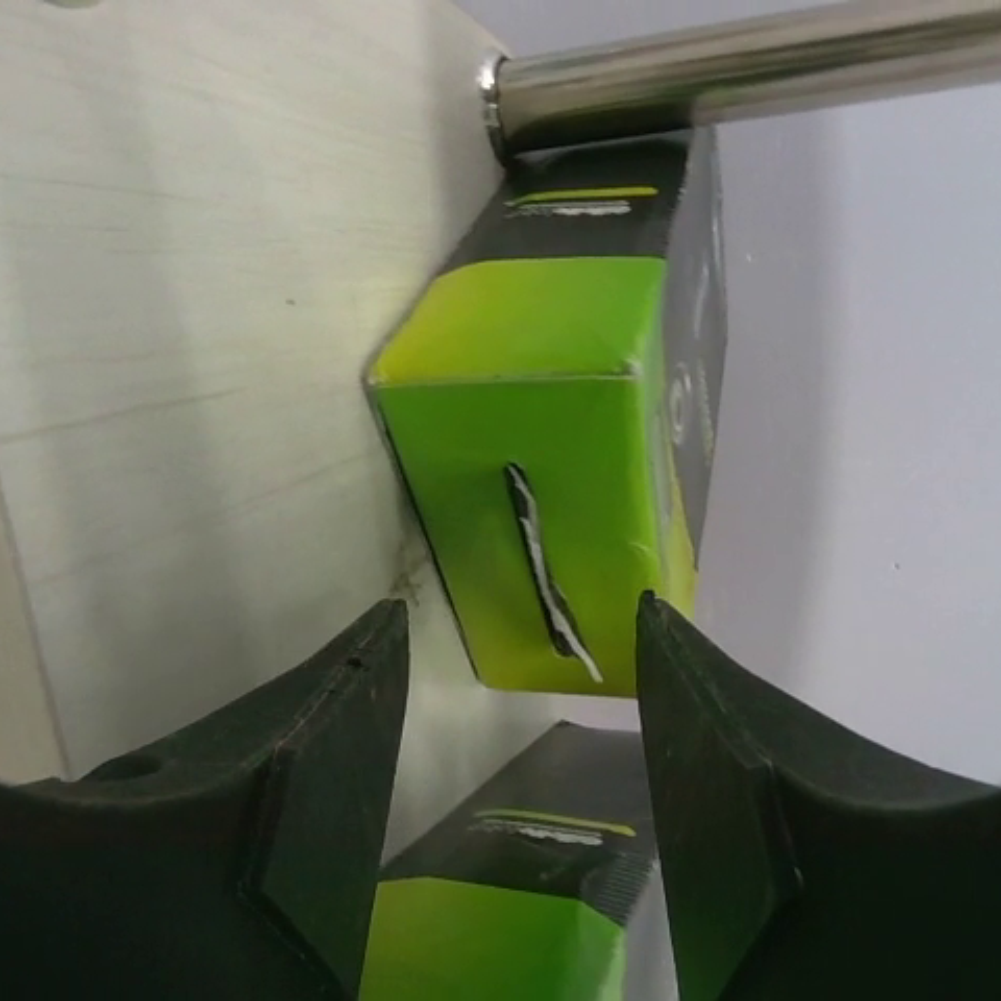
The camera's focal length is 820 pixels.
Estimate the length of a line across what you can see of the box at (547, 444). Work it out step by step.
Physical size ≈ 14.4 cm
Edges: (547, 157), (547, 689)
Apparent size = 689 - 157 = 532 px
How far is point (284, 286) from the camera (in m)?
0.135
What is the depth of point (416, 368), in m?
0.155
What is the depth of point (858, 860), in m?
0.049
